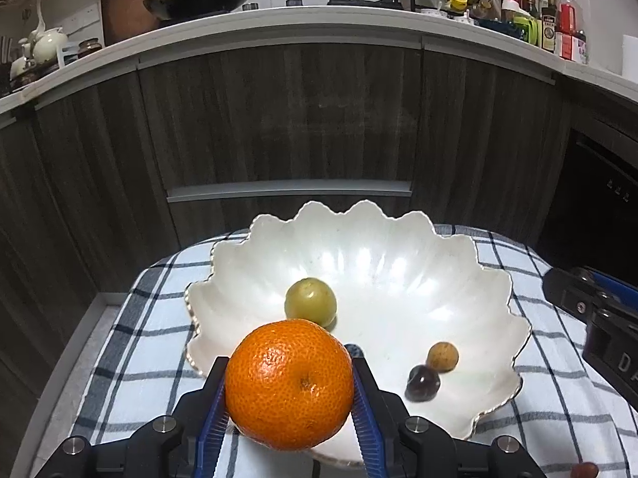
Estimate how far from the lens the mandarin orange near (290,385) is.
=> 8.9 cm
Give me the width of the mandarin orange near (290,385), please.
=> 4.0 cm
